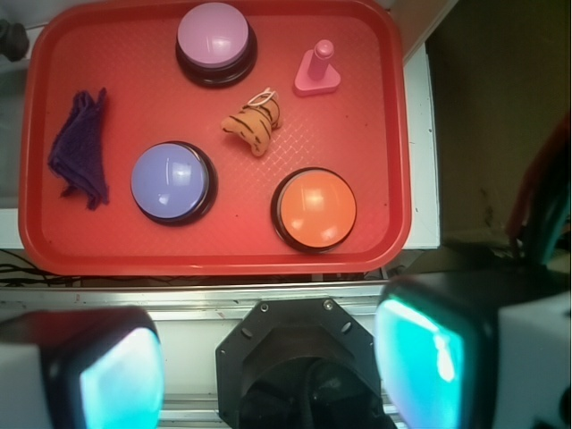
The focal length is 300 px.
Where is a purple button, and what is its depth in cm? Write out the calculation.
Position in the image: (173, 180)
Endpoints: (131, 182), (209, 182)
Apparent size = 209 − 131 = 78 px
Actual size ≈ 7.4 cm
Distance from the camera = focal length × actual size / apparent size = 300 × 7.4 / 78 = 28.5 cm
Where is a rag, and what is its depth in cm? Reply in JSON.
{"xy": [80, 147], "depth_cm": 27.6}
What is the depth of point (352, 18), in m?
0.319
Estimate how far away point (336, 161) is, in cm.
30.7
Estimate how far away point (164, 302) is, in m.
0.286
